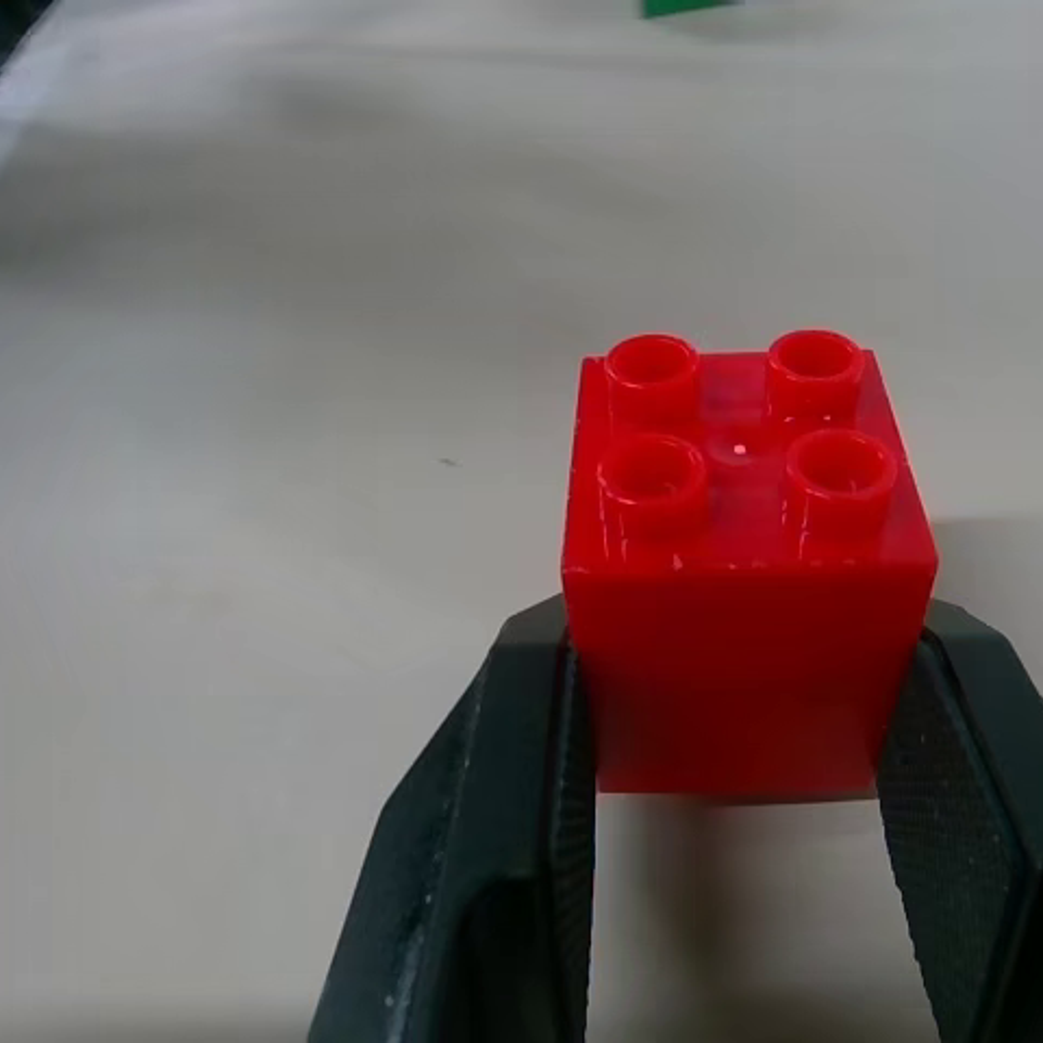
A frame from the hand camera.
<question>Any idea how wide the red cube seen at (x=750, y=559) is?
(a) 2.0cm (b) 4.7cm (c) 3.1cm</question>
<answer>c</answer>
